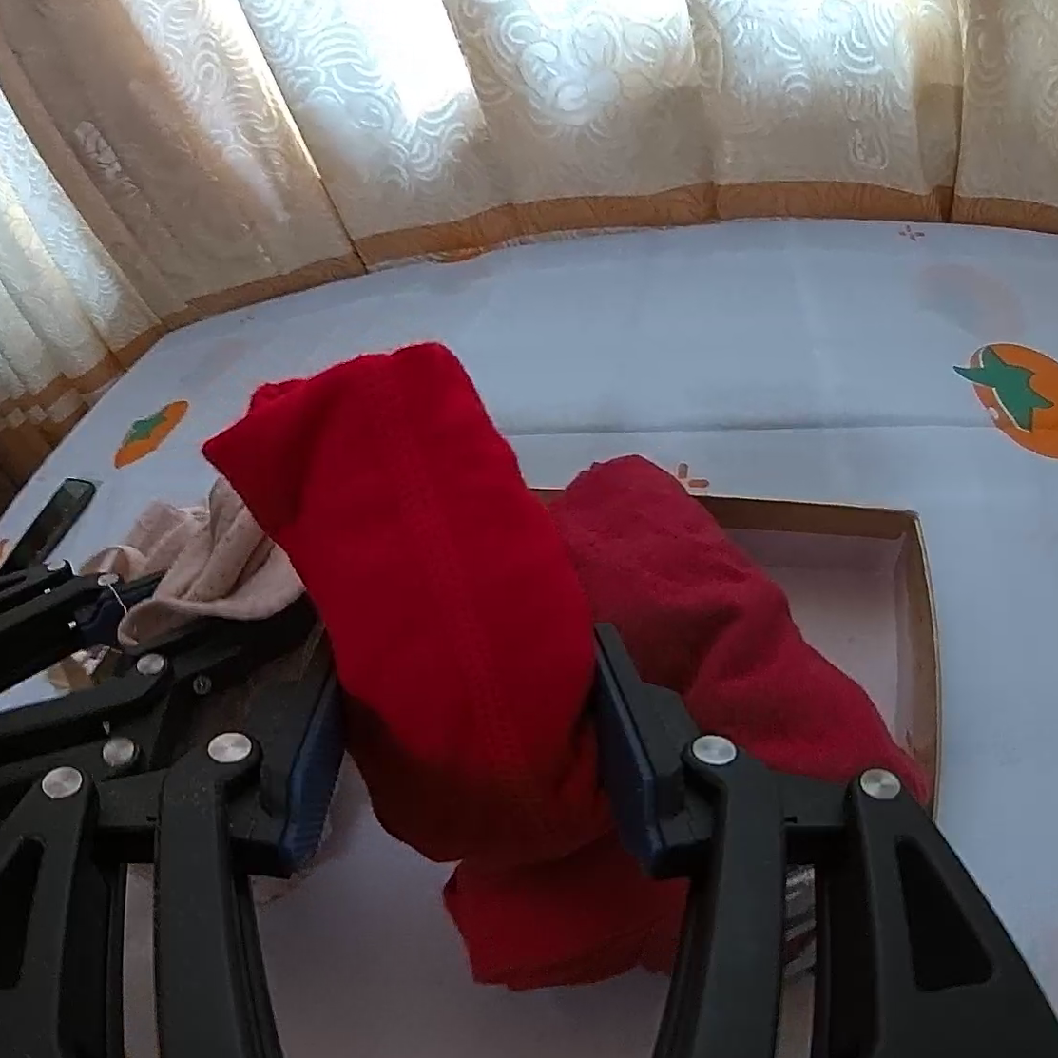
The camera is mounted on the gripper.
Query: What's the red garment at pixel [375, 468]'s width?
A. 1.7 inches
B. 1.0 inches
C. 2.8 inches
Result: A.
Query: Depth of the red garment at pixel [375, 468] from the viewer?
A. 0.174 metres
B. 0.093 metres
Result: B.
